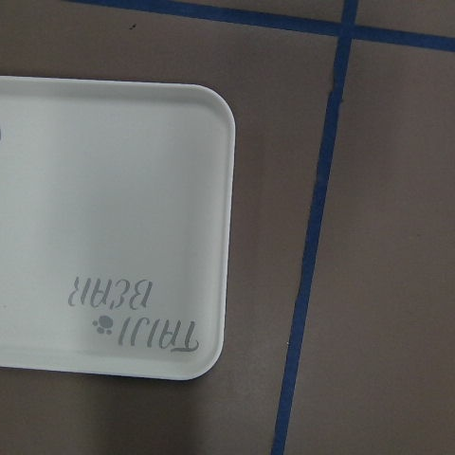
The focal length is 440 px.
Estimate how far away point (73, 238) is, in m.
0.34
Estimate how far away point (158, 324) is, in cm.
34.4
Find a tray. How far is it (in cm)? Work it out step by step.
Location: (79, 194)
Endpoints: (67, 370), (80, 80)
Apparent size = sqrt((80 - 67)**2 + (370 - 80)**2) = 290 px
Real size ~ 22.4 cm
Depth = focal length * real size / apparent size = 440 * 22.4 / 290 = 34.0 cm
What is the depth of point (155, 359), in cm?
34.5
